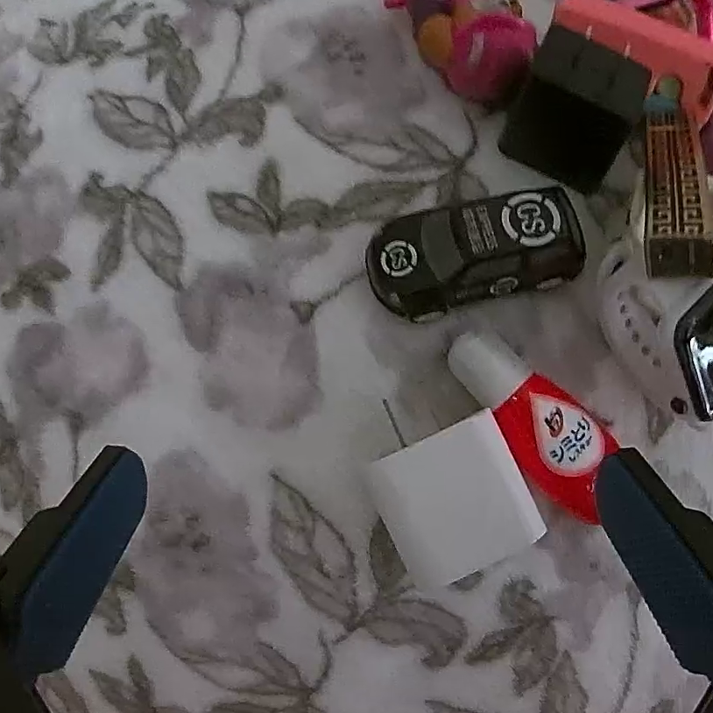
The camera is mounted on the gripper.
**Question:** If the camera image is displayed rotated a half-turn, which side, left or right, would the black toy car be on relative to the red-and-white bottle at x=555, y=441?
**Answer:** Right

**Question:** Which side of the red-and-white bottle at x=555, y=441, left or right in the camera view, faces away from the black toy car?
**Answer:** Right

